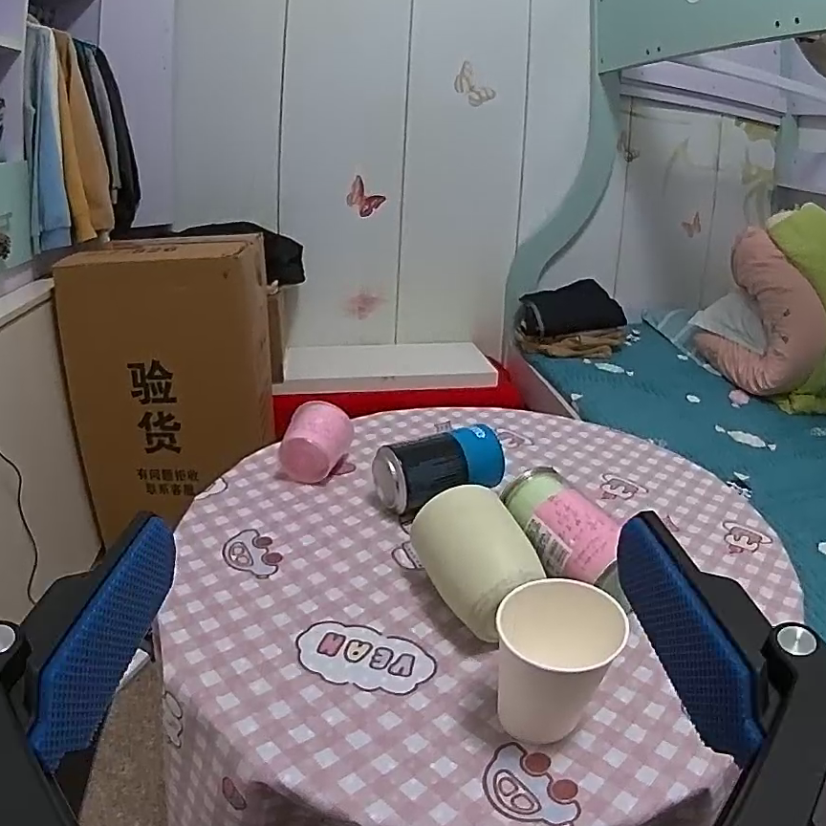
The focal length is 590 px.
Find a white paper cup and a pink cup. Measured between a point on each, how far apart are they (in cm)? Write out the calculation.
White paper cup: pixel (562, 629), depth ≈ 30.8 cm
Pink cup: pixel (317, 439), depth ≈ 57.6 cm
Difference in the image plane ≈ 19.1 cm
Depth difference = 57.6 - 30.8 = 26.8 cm
Distance = sqrt(difference in the image plane^2 + depth difference^2) = sqrt(19.1^2 + 26.8^2) = 32.9 cm
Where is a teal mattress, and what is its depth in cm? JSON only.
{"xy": [806, 469], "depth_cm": 109.5}
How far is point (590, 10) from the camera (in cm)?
172.7
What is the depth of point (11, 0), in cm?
99.1
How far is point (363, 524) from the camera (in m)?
0.522
